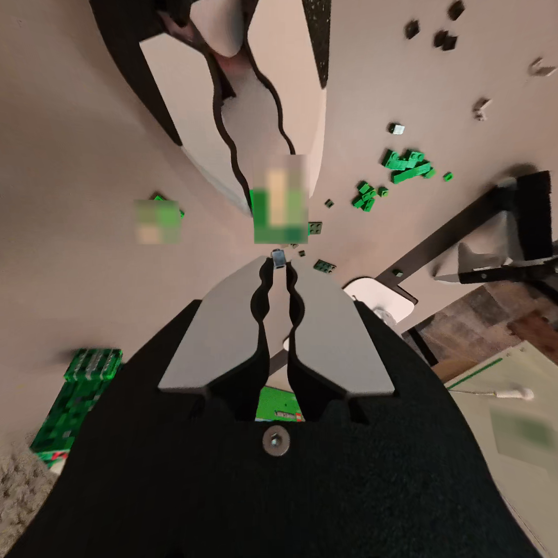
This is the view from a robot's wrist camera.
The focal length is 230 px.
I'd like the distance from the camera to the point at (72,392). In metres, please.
0.366 metres
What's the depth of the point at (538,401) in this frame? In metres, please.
0.204 metres
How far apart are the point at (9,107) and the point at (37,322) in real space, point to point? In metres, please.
0.295 metres
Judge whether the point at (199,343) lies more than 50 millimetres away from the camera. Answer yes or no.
yes
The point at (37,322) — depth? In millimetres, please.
350 millimetres
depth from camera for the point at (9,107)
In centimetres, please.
19.1 centimetres
